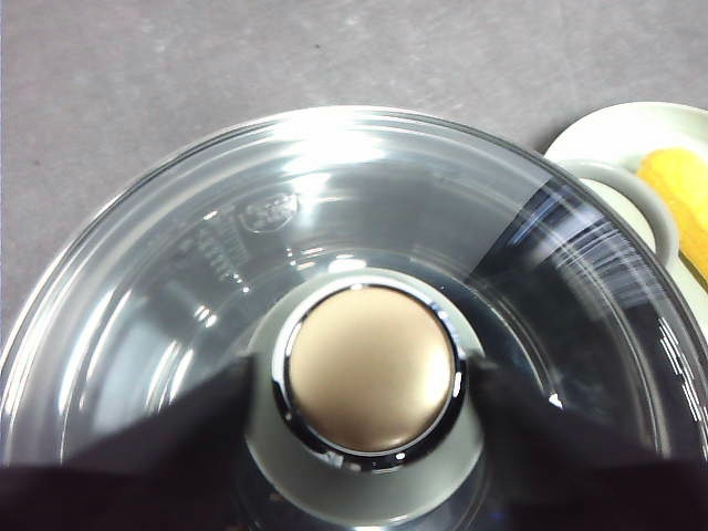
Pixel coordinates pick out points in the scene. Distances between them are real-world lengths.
> Distance, the spot at pixel (289, 330) to the spot at pixel (410, 347)?
Roughly 3.1 centimeters.
> Distance, the spot at pixel (144, 489) to the spot at pixel (646, 254)?
Roughly 17.5 centimeters.
> Distance, the spot at pixel (48, 435) to the spot at pixel (519, 248)?
Roughly 18.3 centimeters.
> The spot at pixel (410, 347) — depth?
Roughly 12.1 centimeters.
> So how far away from us is the spot at pixel (519, 248) in this picture?
Roughly 19.9 centimeters.
> From the camera's point of view, is the spot at pixel (646, 254) or the spot at pixel (289, 330) farther away?
The spot at pixel (646, 254).
> What's the camera depth reading for the spot at pixel (48, 435)?
Roughly 17.2 centimeters.
> What's the depth to the spot at pixel (21, 118)?
Roughly 37.9 centimeters.
